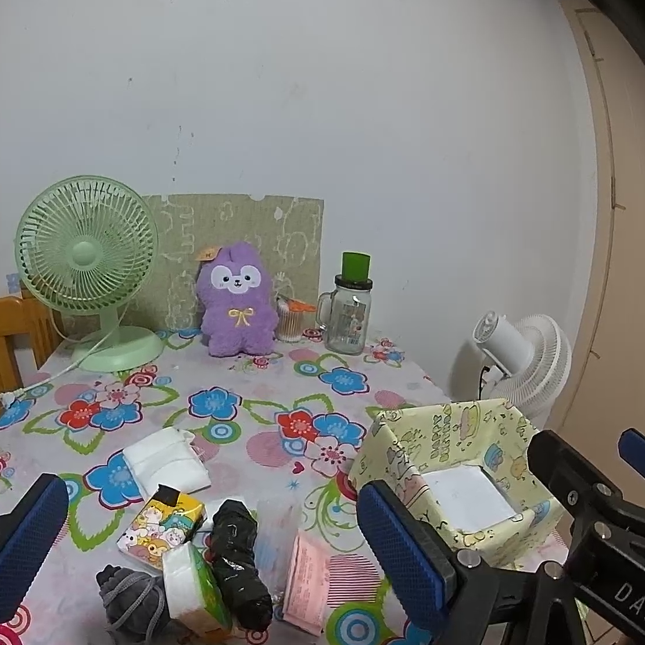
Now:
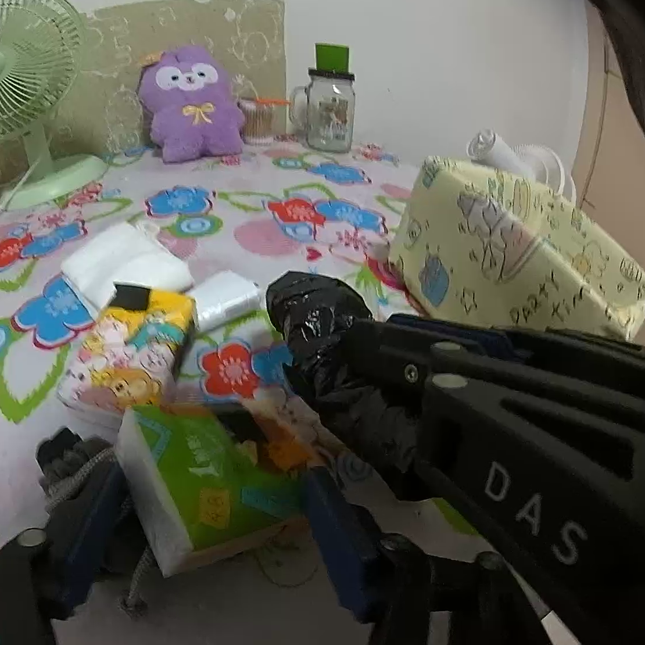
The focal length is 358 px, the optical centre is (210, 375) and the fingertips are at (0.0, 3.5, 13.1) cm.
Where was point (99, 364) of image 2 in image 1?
[142, 533]
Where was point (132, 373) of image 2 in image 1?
[160, 542]
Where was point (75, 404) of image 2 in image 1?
[125, 552]
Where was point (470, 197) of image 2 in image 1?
[394, 451]
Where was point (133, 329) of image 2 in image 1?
[165, 516]
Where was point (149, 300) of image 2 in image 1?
[177, 501]
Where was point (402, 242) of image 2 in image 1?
[357, 469]
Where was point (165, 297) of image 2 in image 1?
[187, 500]
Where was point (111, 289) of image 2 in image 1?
[156, 486]
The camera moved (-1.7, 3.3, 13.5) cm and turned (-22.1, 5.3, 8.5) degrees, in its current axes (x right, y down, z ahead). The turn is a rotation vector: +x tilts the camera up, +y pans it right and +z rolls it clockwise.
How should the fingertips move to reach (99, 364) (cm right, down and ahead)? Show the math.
In image 1: (142, 533)
Lens distortion: too large to triangulate
Estimated depth ≈ 16.6 cm
Right of the camera ≈ -5.3 cm
Down from the camera ≈ -0.5 cm
From the fingertips = (right, down, depth) − fingertips = (-5.3, -0.5, 16.6) − (0.0, 3.5, 13.1) = (-5.3, -4.0, 3.5) cm
Between the fingers? no
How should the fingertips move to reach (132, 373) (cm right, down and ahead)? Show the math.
In image 1: (160, 542)
Lens distortion: too large to triangulate
Estimated depth ≈ 16.2 cm
Right of the camera = (x − centre x) × depth / focal length = (132 − 210) × 16.2 / 358 = -3.5 cm
Down from the camera = (y − centre y) × depth / focal length = (373 − 375) × 16.2 / 358 = -0.1 cm
From the fingertips = (right, down, depth) − fingertips = (-3.5, -0.1, 16.2) − (0.0, 3.5, 13.1) = (-3.5, -3.6, 3.1) cm
Between the fingers? no
